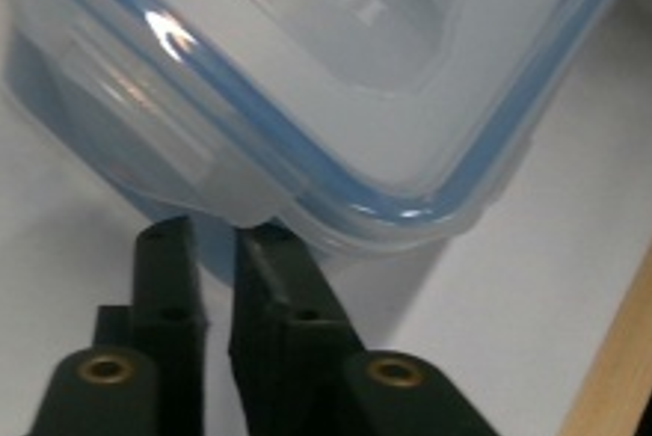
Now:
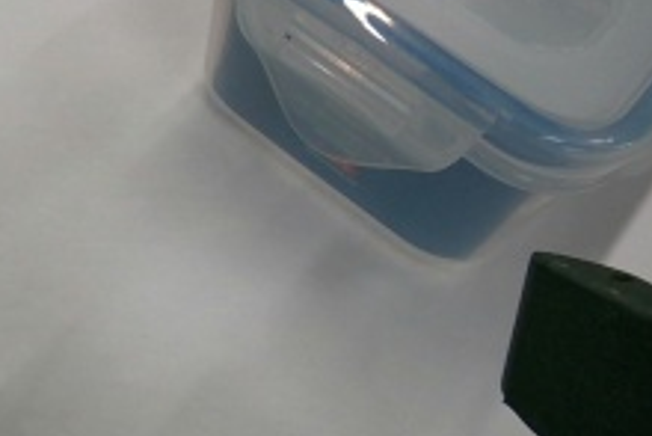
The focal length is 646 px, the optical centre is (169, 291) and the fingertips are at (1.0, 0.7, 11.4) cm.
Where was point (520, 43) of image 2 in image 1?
[341, 83]
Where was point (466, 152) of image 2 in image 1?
[276, 213]
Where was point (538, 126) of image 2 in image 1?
[351, 192]
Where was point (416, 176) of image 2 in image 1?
[224, 224]
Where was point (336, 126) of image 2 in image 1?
[130, 152]
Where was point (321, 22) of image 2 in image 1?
[110, 33]
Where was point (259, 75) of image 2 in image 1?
[46, 78]
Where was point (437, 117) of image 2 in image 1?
[243, 170]
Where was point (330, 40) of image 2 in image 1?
[120, 57]
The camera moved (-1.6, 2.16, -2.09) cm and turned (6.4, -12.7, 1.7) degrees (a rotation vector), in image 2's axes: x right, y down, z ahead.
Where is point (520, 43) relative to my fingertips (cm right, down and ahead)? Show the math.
Same point in image 1: (341, 83)
Lens distortion: small
Corrected for the turn = (341, 83) rotated by (-6.4, 12.7, -1.7) degrees = (493, 139)
Shift in y = 139 − 43 = 96 px
Pixels from centre = 139 − 291 = -152 px
Depth = (focal length × move down − pixels from centre × move ahead) / shift = (646 × 2.16 − (-152) × (-2.09)) / 96 = (1395.36 − 317.68) / 96 = 1077.68 / 96 = 11.2 cm
Right of the camera = (x − centre x) × depth / focal length = (520 − 169) × 11.2 / 646 = 6.1 cm
Down from the camera = (y − centre y) × depth / focal length = (43 − 291) × 11.2 / 646 = -4.3 cm
Offset = (right, down, depth) − fingertips = (6.1, -4.3, 11.2) − (1.0, 0.7, 11.4) = (5.1, -5.0, -0.2) cm
Between the fingers? no
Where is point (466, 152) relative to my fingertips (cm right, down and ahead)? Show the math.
Same point in image 1: (276, 213)
Lens distortion: small
Corrected for the turn = (276, 213) rotated by (-6.4, 12.7, -1.7) degrees = (429, 278)
Shift in y = 278 − 152 = 126 px
Pixels from centre = 278 − 291 = -13 px
Depth = (focal length × move down − pixels from centre × move ahead) / shift = (646 × 2.16 − (-13) × (-2.09)) / 126 = (1395.36 − 27.17) / 126 = 1368.19 / 126 = 10.9 cm
Right of the camera = (x − centre x) × depth / focal length = (466 − 169) × 10.9 / 646 = 5.0 cm
Down from the camera = (y − centre y) × depth / focal length = (152 − 291) × 10.9 / 646 = -2.3 cm
Offset = (right, down, depth) − fingertips = (5.0, -2.3, 10.9) − (1.0, 0.7, 11.4) = (4.0, -3.0, -0.5) cm
Between the fingers? no
